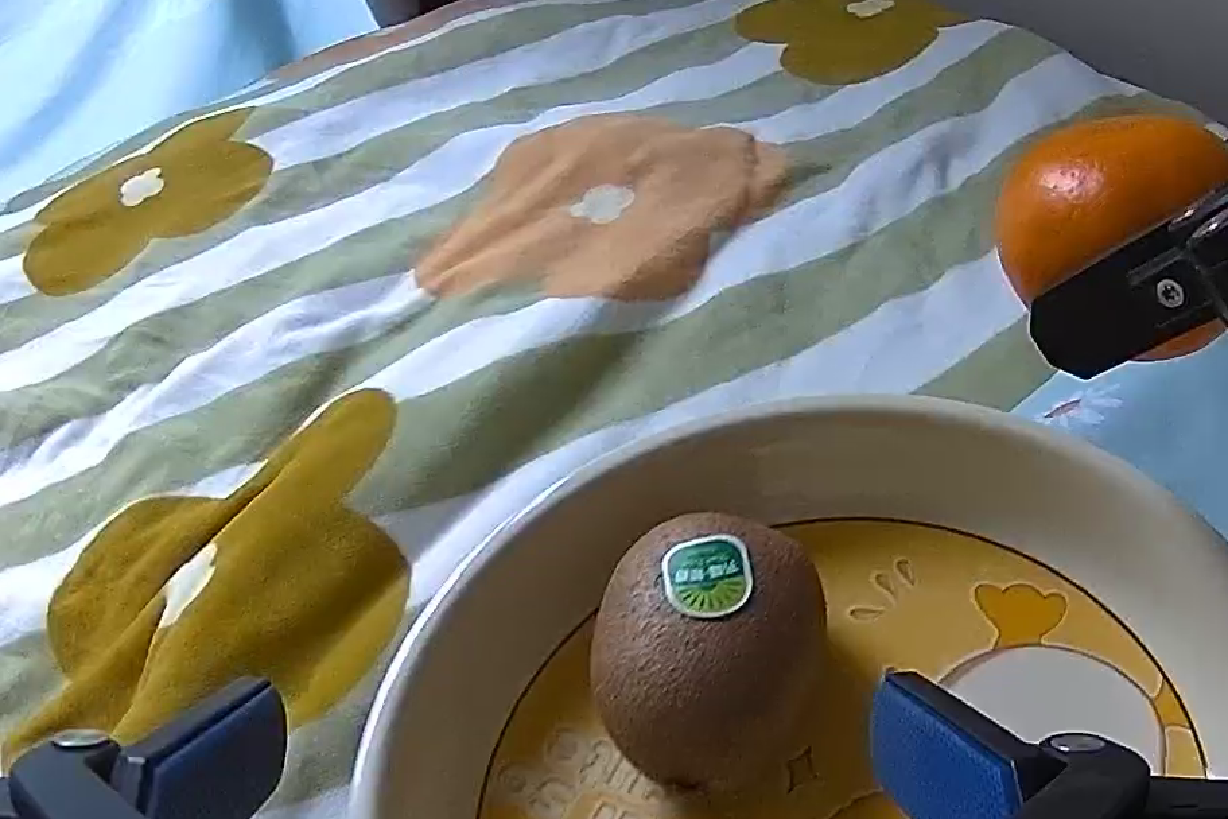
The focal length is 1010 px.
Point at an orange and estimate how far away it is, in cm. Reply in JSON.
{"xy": [1098, 182], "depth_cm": 16.3}
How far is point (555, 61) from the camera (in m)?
0.950
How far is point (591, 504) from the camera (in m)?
0.241
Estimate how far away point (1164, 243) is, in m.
0.130
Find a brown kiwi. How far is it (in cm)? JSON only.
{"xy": [700, 698], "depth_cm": 19.4}
